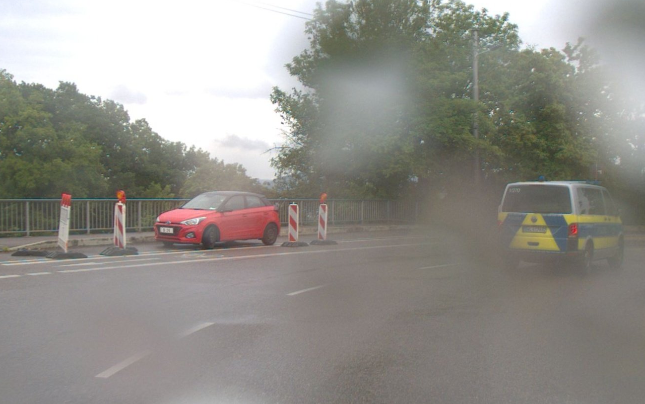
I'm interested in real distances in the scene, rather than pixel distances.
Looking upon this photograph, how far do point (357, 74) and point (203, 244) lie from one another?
14.8 metres

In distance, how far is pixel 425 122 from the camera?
35.2 metres

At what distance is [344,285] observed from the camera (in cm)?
1384

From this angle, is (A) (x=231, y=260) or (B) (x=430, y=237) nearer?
(A) (x=231, y=260)

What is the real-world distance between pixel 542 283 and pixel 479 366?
7852mm

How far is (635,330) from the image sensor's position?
10.2 meters

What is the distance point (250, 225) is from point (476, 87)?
2062 cm

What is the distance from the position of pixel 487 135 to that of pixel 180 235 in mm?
21429

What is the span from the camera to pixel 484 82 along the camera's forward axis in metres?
44.5

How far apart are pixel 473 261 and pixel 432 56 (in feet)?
81.1

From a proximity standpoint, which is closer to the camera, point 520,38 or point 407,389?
point 407,389

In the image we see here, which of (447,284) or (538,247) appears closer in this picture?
(447,284)

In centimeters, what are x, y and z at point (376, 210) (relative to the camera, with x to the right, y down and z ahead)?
(240, 38, 3547)

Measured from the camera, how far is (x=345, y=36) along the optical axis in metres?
43.9

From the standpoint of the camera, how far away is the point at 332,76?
135ft

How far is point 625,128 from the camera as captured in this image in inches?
1738

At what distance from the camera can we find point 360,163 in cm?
3732

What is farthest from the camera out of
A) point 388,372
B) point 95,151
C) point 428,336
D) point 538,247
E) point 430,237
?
point 95,151

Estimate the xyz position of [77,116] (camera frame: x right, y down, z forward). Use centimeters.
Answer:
(-2246, -748, 7248)

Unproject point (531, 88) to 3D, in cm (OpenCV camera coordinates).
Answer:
(1059, -545, 4109)

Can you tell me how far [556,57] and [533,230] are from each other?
2725 cm

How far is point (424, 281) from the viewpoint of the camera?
49.5 ft

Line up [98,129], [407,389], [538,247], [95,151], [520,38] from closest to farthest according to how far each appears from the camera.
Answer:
[407,389] < [538,247] < [520,38] < [95,151] < [98,129]
